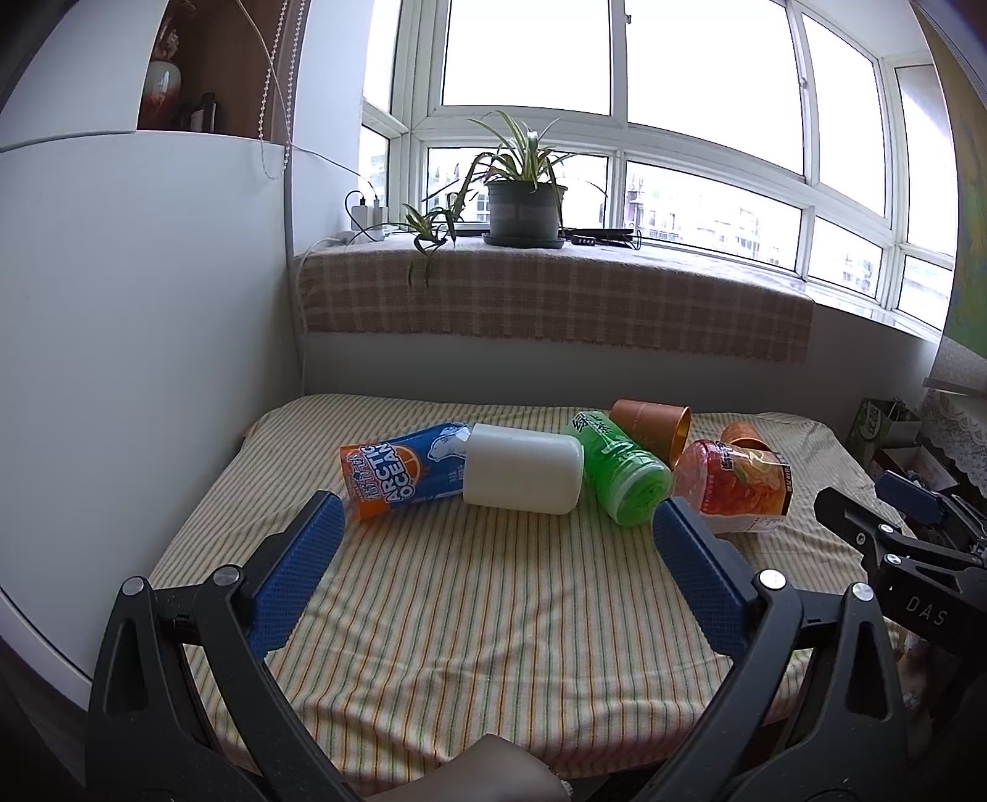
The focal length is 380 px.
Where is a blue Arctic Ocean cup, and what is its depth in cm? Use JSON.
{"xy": [395, 472], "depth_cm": 29.4}
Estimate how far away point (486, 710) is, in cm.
16.4
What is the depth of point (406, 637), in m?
0.211
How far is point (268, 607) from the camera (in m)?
0.060
